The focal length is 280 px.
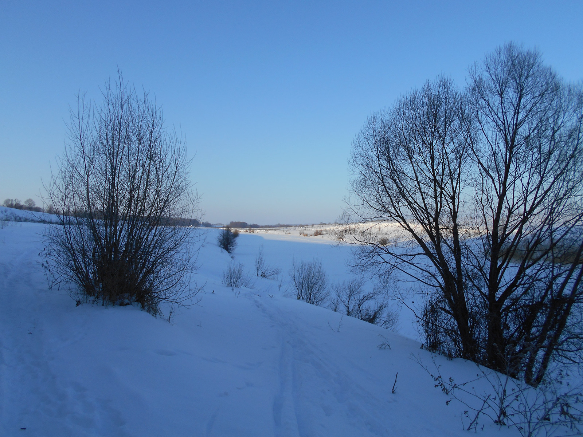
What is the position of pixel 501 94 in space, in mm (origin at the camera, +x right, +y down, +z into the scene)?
(5240, -3104, 6980)

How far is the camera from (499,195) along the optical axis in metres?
6.98

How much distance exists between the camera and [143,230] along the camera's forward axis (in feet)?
20.7

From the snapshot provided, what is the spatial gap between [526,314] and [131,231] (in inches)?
365

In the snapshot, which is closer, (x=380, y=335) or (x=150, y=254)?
(x=150, y=254)

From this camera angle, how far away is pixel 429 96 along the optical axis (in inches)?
304

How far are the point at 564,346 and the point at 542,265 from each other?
171 centimetres

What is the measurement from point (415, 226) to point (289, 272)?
23.8 m

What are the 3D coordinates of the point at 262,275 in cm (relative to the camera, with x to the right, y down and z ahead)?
(-312, 607, 2980)

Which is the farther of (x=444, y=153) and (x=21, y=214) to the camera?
(x=21, y=214)

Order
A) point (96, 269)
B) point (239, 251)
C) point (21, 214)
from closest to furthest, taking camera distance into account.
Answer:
point (96, 269) < point (21, 214) < point (239, 251)

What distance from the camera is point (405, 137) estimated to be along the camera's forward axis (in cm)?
791

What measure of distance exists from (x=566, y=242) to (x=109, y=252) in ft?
32.6

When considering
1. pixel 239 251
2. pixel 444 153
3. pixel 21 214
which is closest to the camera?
pixel 444 153

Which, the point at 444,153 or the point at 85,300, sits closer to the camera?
the point at 85,300

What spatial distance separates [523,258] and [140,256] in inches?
351

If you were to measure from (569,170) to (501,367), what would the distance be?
4.69 m

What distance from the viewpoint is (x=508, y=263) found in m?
6.86

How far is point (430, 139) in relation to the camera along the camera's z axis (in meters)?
7.59

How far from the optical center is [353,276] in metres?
29.9

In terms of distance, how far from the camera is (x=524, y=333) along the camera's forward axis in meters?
6.56

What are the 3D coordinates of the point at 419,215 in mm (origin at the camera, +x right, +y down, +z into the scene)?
(3572, -76, 7805)

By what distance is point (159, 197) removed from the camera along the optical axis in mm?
6520
